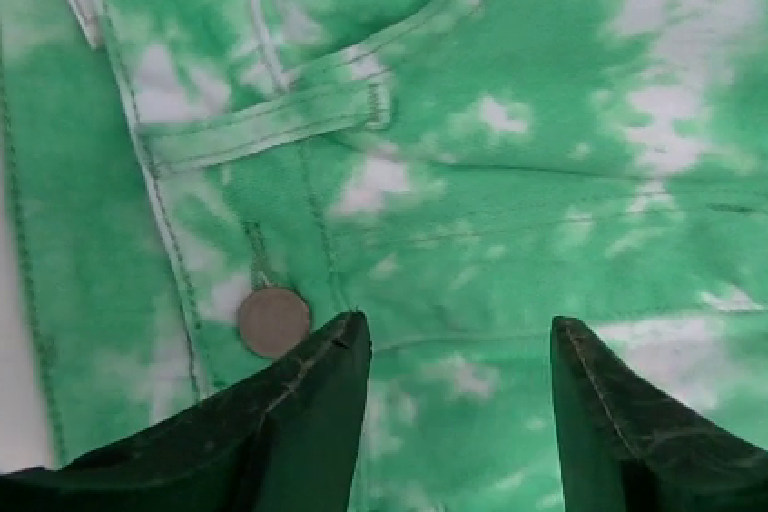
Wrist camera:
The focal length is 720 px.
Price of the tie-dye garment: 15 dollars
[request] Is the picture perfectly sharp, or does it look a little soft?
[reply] The picture looks a little soft, though the main details are still clear.
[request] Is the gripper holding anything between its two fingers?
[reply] No, the fingers are apart with nothing gripped between them.
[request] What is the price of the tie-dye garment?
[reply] The tie-dye garment costs 15 dollars.
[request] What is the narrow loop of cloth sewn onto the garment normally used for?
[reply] It is normally used to hold a belt in place.
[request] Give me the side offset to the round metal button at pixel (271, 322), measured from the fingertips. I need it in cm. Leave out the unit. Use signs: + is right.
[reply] -4.9
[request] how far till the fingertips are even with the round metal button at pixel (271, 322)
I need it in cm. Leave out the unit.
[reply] 2.0
